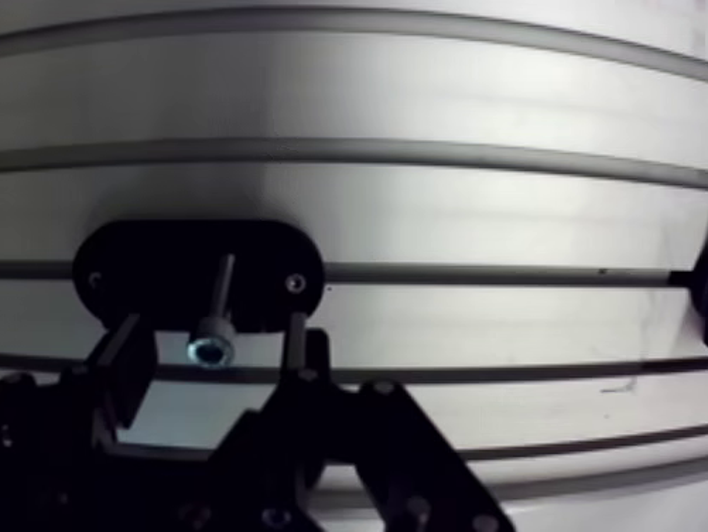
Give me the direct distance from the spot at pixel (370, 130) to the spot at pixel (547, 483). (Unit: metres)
0.215 metres

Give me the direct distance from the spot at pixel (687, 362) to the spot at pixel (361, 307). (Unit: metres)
0.190 metres

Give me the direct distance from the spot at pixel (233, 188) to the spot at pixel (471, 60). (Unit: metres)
0.103 metres

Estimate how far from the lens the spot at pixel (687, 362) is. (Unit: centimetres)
25.7 centimetres

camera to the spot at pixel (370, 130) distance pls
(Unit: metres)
0.198 metres

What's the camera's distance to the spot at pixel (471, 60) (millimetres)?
191 millimetres

